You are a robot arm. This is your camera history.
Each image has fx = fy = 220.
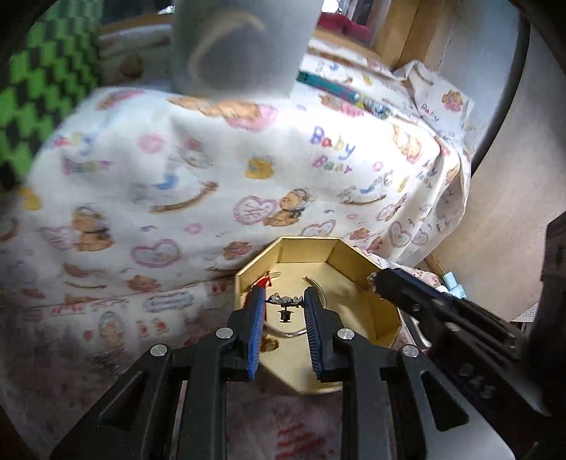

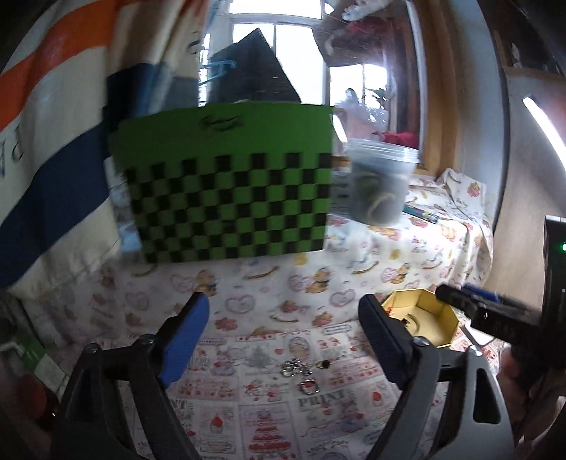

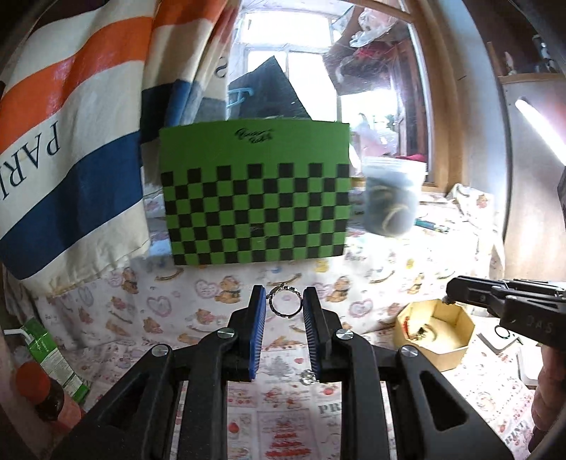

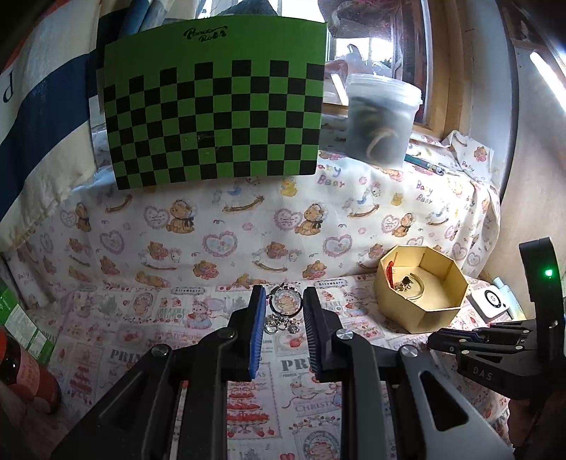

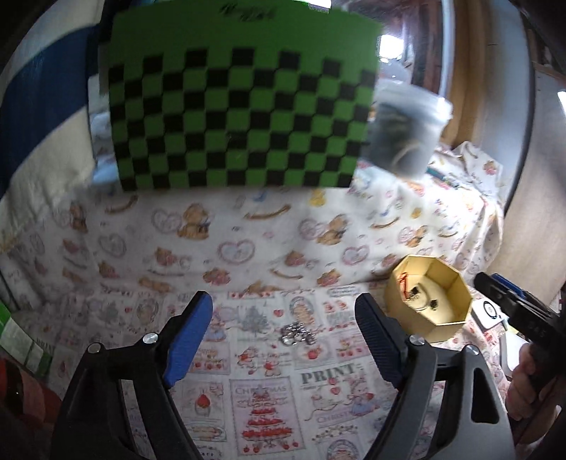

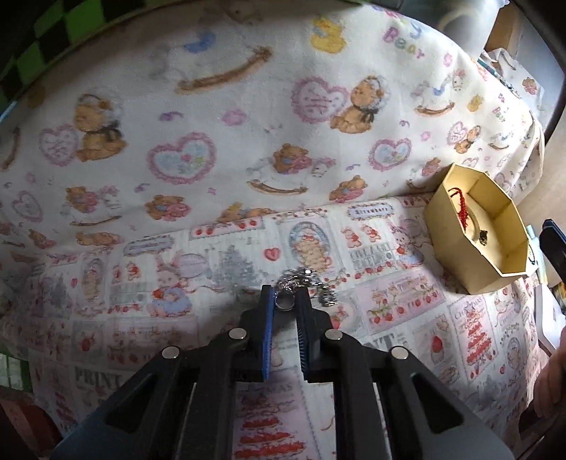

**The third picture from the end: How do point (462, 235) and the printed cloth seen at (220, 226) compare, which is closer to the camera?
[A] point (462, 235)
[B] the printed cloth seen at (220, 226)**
[B] the printed cloth seen at (220, 226)

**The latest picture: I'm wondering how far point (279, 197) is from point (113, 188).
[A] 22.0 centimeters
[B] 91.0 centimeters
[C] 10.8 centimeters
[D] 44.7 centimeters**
[C] 10.8 centimeters

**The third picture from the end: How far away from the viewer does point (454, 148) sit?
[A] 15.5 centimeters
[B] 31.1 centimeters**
[B] 31.1 centimeters

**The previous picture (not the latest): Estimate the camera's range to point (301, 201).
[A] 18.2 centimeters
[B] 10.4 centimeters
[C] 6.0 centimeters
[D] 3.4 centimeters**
[A] 18.2 centimeters

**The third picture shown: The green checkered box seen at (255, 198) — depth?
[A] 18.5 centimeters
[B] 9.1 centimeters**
[A] 18.5 centimeters

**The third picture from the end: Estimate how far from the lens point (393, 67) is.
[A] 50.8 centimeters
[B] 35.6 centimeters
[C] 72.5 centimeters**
[C] 72.5 centimeters

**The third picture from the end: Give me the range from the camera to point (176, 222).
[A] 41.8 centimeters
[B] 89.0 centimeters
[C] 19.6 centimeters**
[C] 19.6 centimeters

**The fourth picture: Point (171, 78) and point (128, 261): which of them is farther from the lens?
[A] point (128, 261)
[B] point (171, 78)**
[A] point (128, 261)

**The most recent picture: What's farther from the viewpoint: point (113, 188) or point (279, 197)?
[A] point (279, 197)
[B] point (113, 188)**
[A] point (279, 197)

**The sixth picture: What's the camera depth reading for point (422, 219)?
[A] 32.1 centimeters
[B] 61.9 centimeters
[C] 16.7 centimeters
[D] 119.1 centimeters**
[C] 16.7 centimeters

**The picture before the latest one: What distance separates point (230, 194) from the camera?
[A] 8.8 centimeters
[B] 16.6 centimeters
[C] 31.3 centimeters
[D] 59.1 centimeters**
[B] 16.6 centimeters

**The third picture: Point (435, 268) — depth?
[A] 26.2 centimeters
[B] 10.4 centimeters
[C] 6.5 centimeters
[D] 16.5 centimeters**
[A] 26.2 centimeters

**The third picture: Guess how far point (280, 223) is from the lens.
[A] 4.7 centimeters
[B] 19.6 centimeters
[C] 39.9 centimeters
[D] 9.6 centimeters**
[B] 19.6 centimeters

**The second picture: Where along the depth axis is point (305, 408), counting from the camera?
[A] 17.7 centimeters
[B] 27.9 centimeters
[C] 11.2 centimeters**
[A] 17.7 centimeters

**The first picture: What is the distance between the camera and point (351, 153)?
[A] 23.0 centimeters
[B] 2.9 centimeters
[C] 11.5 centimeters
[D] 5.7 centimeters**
[C] 11.5 centimeters

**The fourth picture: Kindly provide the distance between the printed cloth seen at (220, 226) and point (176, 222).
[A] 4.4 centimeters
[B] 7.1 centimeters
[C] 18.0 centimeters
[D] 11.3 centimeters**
[A] 4.4 centimeters

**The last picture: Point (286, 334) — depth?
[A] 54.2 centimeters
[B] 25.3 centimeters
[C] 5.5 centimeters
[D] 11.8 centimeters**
[D] 11.8 centimeters

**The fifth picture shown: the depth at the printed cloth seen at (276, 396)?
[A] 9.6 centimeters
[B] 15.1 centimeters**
[B] 15.1 centimeters

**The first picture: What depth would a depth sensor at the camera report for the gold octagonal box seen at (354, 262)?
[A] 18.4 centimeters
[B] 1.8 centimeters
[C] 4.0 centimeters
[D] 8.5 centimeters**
[A] 18.4 centimeters

